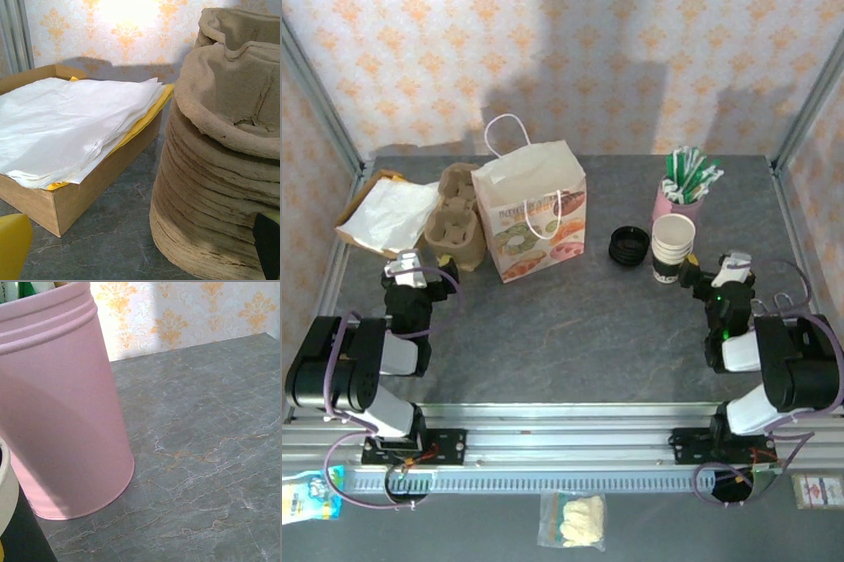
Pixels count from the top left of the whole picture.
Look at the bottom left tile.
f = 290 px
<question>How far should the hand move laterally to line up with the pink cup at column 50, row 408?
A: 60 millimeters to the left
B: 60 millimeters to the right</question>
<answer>A</answer>
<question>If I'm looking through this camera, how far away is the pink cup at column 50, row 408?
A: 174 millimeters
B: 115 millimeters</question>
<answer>A</answer>
